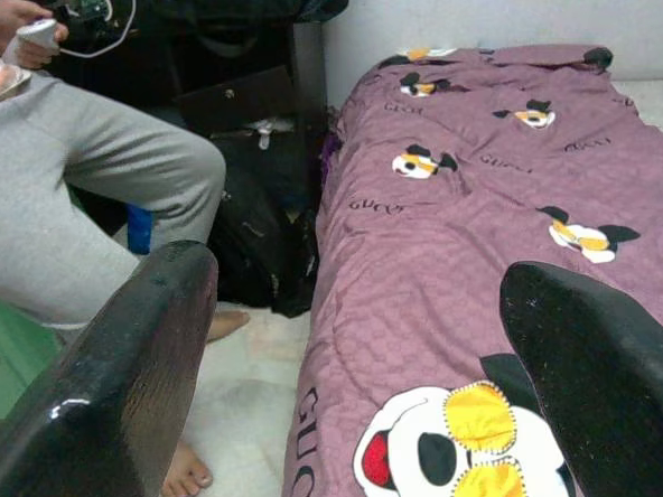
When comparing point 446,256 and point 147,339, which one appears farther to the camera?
point 446,256

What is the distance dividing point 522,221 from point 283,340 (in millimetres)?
646

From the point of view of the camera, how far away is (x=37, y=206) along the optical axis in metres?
0.602

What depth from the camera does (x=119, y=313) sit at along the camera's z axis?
0.068m

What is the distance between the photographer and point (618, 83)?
1.300 meters

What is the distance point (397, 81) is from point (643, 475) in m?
1.272

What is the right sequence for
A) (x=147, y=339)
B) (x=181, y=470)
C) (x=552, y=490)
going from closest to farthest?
(x=147, y=339) → (x=552, y=490) → (x=181, y=470)

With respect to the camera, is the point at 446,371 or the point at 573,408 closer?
the point at 573,408

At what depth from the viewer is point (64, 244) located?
59.0cm

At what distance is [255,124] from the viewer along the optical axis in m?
1.145

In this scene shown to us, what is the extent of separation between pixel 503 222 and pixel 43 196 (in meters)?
0.667

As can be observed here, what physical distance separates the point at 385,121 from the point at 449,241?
1.542ft

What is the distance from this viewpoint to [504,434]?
1.416ft

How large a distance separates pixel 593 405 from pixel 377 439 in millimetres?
402

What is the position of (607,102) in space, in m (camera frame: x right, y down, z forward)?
(0.642, -0.341, 1.056)

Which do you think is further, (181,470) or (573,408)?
(181,470)

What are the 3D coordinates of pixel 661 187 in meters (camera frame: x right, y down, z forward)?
(0.554, -0.103, 0.764)

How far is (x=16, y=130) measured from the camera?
2.212 feet

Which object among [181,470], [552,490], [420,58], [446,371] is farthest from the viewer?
[420,58]

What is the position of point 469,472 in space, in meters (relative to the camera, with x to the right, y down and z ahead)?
(0.124, 0.201, 0.412)

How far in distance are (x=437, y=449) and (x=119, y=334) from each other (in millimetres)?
426

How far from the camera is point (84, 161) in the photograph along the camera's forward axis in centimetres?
77.5

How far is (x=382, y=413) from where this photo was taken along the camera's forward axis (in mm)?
463
